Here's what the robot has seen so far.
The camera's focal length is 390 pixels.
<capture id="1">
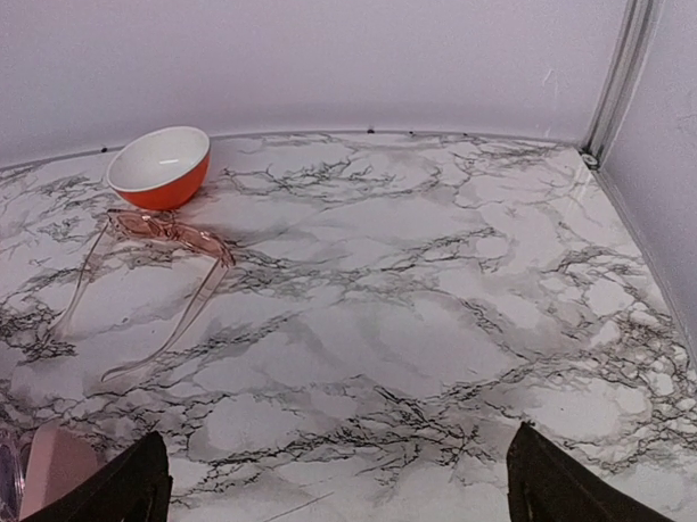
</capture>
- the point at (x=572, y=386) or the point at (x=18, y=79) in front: The point at (x=572, y=386).
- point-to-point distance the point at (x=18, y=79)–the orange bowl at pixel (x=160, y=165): 0.344 m.
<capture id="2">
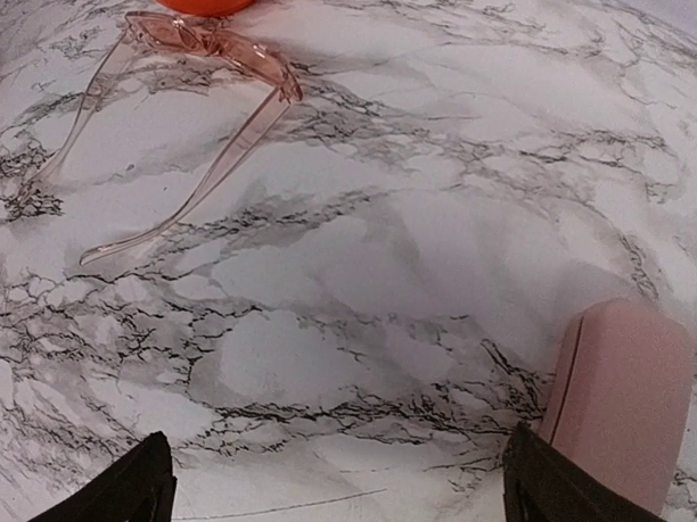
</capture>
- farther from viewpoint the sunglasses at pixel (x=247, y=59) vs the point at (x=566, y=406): The sunglasses at pixel (x=247, y=59).
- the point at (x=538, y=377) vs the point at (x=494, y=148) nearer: The point at (x=538, y=377).
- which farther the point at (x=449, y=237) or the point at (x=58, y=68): The point at (x=58, y=68).
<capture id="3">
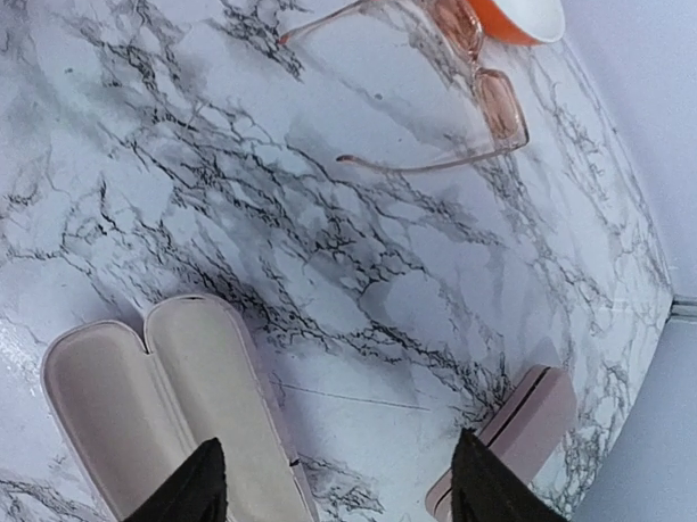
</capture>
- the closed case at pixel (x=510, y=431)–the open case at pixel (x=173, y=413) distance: 0.242 m.
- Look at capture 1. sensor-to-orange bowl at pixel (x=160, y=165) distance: 0.407 m.
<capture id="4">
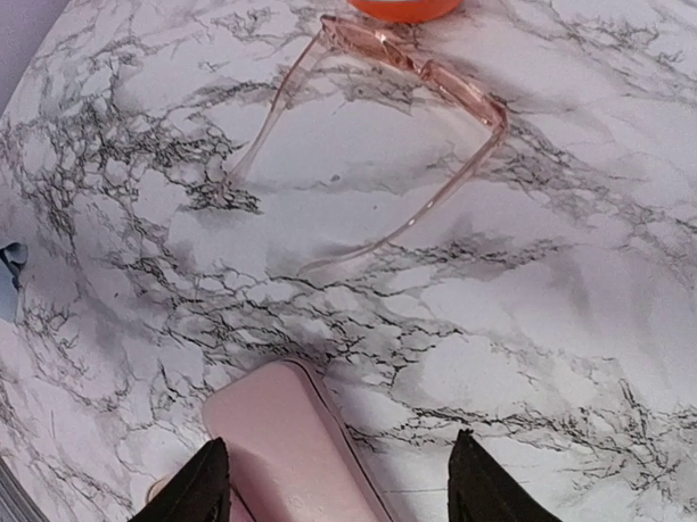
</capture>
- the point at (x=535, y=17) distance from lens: 0.239 m.
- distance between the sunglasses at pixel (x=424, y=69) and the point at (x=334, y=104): 0.069 m.
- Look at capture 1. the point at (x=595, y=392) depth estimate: 0.254 m.
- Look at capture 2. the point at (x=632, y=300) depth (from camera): 0.173 m.
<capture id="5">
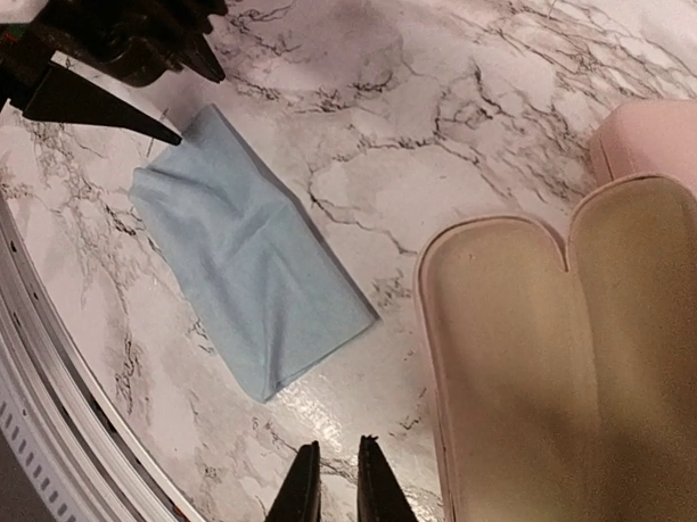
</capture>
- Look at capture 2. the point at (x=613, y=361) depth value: 0.143 m.
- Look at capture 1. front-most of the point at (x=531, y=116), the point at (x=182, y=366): The point at (x=182, y=366).
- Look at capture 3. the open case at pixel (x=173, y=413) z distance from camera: 0.189 m.
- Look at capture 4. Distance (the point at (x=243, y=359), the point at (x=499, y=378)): 0.159 m.
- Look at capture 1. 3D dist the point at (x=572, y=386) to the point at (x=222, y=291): 0.295 m.
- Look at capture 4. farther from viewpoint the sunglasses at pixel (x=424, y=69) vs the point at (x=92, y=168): The point at (x=92, y=168).
